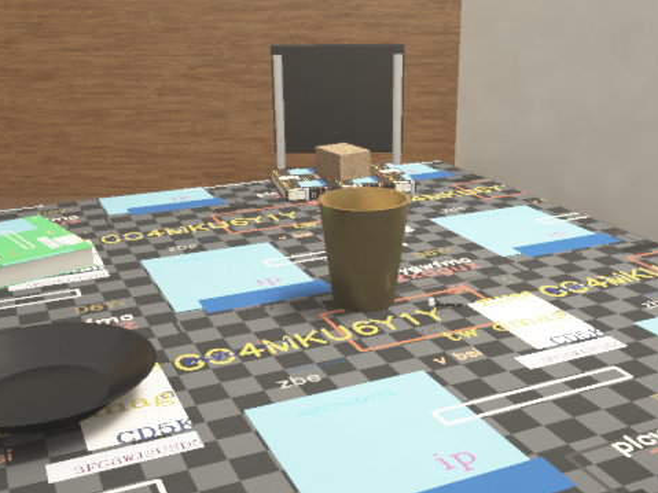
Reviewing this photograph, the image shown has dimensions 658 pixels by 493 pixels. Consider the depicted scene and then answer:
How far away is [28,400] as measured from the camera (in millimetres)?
551

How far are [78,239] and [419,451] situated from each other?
0.482 m

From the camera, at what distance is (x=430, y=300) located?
2.285 ft

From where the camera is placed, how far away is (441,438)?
502mm

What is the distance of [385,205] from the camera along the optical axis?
0.723m

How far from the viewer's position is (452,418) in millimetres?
526

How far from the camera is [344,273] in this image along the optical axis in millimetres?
687

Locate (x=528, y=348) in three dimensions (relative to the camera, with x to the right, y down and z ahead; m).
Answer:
(0.154, 0.079, 0.624)

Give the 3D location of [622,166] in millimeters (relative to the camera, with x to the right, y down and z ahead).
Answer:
(342, -92, 949)

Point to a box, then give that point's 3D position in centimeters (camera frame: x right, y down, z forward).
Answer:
(342, 161), at (1.8, -11.0, 107.2)

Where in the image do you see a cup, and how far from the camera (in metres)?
(363, 245), 0.669 metres

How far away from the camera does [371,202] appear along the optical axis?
28.68 inches

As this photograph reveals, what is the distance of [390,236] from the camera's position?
673 mm
